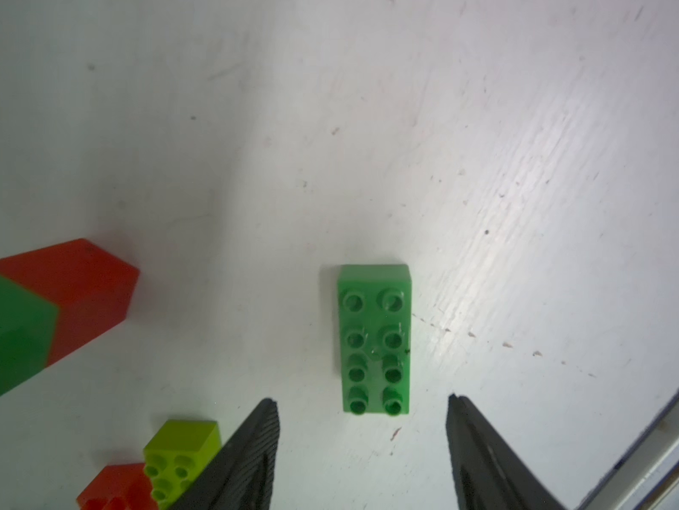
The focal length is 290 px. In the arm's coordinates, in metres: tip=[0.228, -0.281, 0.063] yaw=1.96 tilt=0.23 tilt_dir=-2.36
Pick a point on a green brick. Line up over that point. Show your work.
Green brick: at (372, 286)
Going straight down, the gripper lands at: (373, 352)
Offset right in the image ≈ 0.000 m
Offset up in the image ≈ 0.029 m
Image right, in the arm's axes = (cos(yaw), sin(yaw)) = (cos(1.96), sin(1.96)) = (-0.379, 0.925)
Image up, in the arm's axes = (-sin(yaw), cos(yaw)) = (-0.925, -0.379)
Move = offset right × image right + offset up × image up = 0.000 × (-0.379, 0.925) + 0.029 × (-0.925, -0.379) = (-0.027, -0.011) m
Goal = tip + move = (0.228, -0.281) + (-0.027, -0.011) = (0.201, -0.292) m
Distance to move = √((-0.027)² + (-0.011)²) = 0.029 m
Lined up before moving (within 0.02 m)? 0.029 ≥ 0.02, so no
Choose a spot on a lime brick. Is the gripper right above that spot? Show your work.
Lime brick: at (184, 444)
Going straight down, the gripper lands at: (373, 352)
Offset right in the image ≈ -0.103 m
Offset up in the image ≈ -0.062 m
Image right, in the arm's axes = (cos(yaw), sin(yaw)) = (cos(1.96), sin(1.96)) = (-0.379, 0.925)
Image up, in the arm's axes = (-sin(yaw), cos(yaw)) = (-0.925, -0.379)
Move = offset right × image right + offset up × image up = -0.103 × (-0.379, 0.925) + (-0.062) × (-0.925, -0.379) = (0.096, -0.072) m
Goal = tip + move = (0.228, -0.281) + (0.096, -0.072) = (0.324, -0.353) m
Distance to move = √(0.096² + (-0.072)²) = 0.120 m
Lined up (within 0.02 m)? 0.120 ≥ 0.02, so no
